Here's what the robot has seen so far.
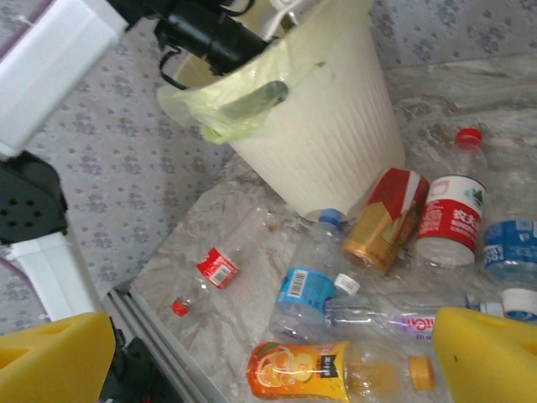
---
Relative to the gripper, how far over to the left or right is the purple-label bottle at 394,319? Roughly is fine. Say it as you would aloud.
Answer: right by five inches
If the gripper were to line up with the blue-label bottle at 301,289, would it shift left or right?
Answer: right
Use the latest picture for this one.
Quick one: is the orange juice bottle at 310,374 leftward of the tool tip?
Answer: no
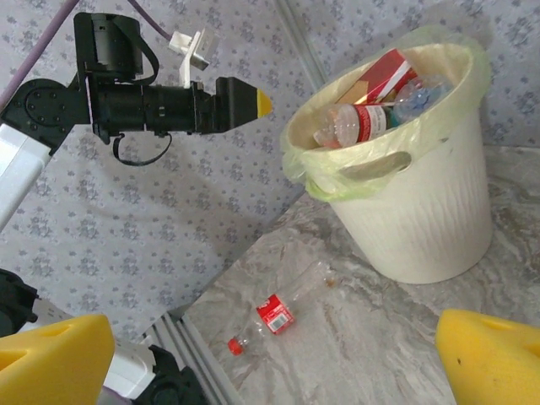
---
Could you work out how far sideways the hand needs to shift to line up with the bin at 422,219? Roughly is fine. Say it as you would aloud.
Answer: right by eight inches
